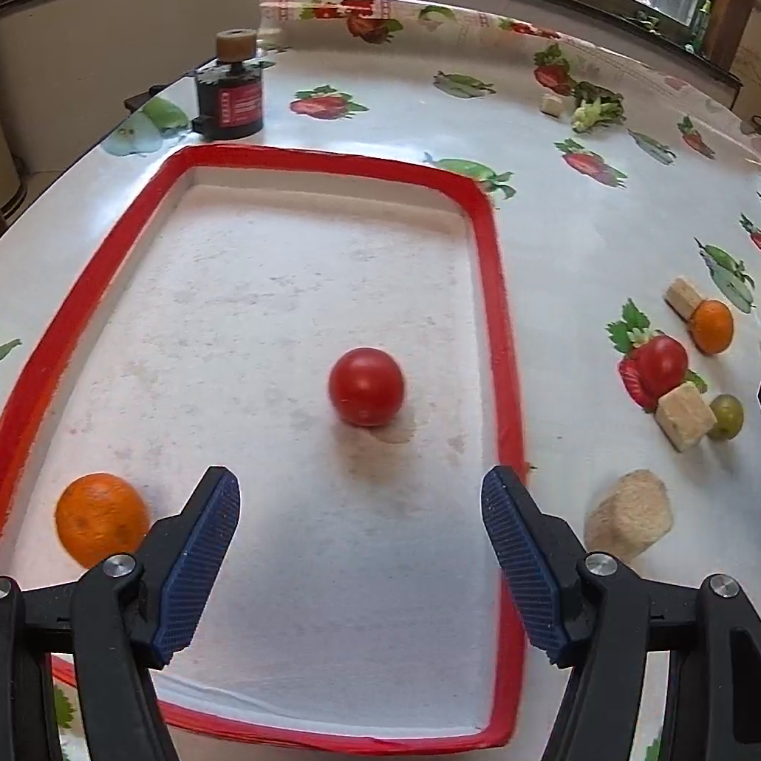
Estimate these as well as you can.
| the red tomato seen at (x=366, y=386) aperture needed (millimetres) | 31 |
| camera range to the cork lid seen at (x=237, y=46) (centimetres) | 28.4 |
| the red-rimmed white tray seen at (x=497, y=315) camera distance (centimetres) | 21.1 |
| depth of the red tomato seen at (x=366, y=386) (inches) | 6.9 |
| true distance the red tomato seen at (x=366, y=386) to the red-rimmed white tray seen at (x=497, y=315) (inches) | 3.1 |
